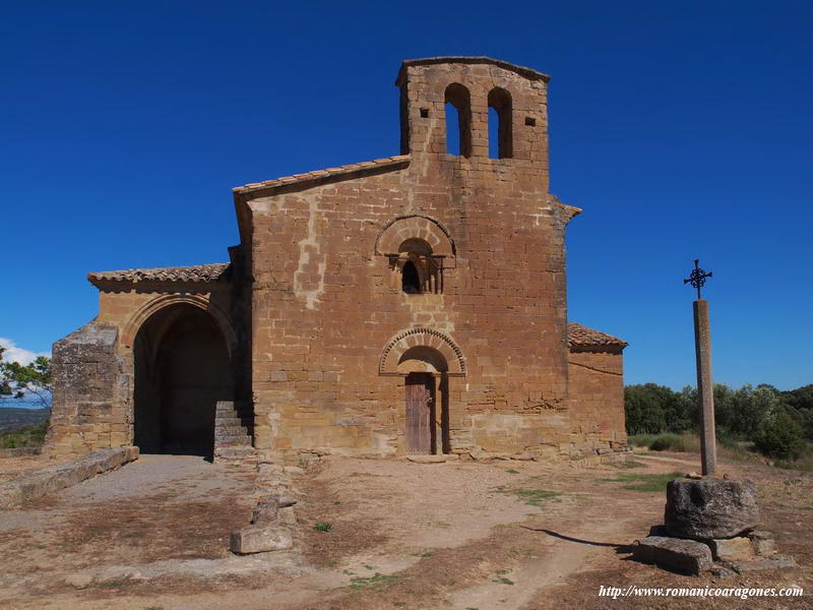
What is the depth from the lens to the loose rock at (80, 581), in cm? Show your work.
Edge pixels: (64, 581), (93, 581)
Physical size across the line of sight ≈ 23.1 cm
Size in pixels = 93 - 64 = 29 px
Focal length ≈ 680 px
Depth = focal length · physical size / size in pixels = 680 · 23.1 / 29 = 541.7 cm
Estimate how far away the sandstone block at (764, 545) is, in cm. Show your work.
Edge pixels: (758, 529), (768, 557)
Physical size across the line of sight ≈ 28.0 cm
Size in pixels = √((768 - 758)² + (557 - 529)²) = 30 px
Depth = focal length · physical size / size in pixels = 680 · 28.0 / 30 = 634.7 cm
